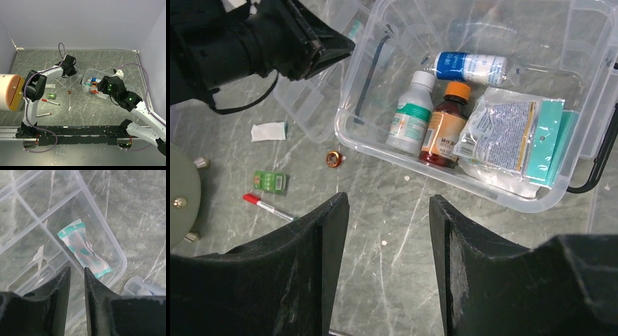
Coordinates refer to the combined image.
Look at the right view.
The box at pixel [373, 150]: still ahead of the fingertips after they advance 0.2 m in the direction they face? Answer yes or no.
No
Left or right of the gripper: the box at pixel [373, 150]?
left
